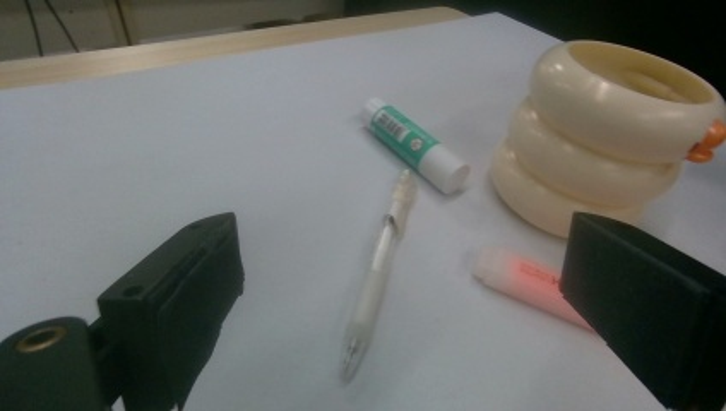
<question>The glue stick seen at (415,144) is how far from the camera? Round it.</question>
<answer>It's about 0.26 m away.</answer>
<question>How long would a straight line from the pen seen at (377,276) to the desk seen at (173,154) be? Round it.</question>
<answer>Just about 0.16 m.</answer>
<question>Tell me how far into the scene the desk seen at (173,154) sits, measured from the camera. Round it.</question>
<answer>The camera is 0.25 m from the desk seen at (173,154).</answer>
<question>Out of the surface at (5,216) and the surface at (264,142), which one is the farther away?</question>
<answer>The surface at (264,142) is further.</answer>
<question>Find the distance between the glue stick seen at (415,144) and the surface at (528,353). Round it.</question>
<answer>Around 0.15 m, point to point.</answer>
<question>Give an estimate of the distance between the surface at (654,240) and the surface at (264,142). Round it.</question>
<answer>That's roughly 0.24 m.</answer>
